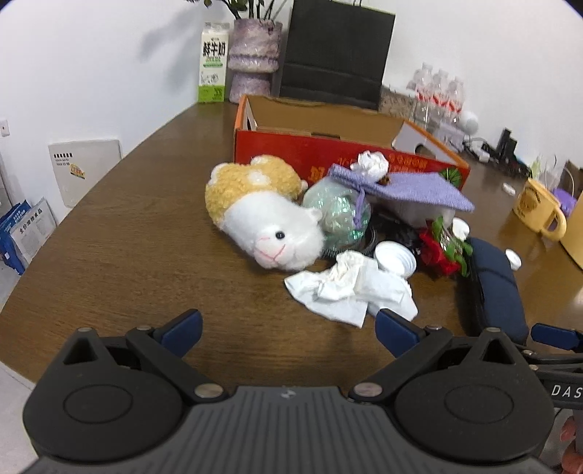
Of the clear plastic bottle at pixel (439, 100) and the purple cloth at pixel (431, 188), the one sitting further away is the clear plastic bottle.
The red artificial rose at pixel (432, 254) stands 0.03 m high.
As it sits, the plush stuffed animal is 0.06 m tall.
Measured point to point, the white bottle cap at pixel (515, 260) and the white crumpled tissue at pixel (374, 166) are 0.24 m apart.
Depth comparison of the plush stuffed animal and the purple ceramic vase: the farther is the purple ceramic vase.
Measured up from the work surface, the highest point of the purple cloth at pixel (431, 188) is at 0.07 m.
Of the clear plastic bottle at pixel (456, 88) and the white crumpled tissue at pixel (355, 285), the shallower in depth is the white crumpled tissue.
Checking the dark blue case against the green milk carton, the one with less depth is the dark blue case.
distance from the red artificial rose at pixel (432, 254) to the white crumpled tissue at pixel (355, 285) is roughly 0.09 m
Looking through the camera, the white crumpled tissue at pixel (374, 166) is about 0.26 m away.
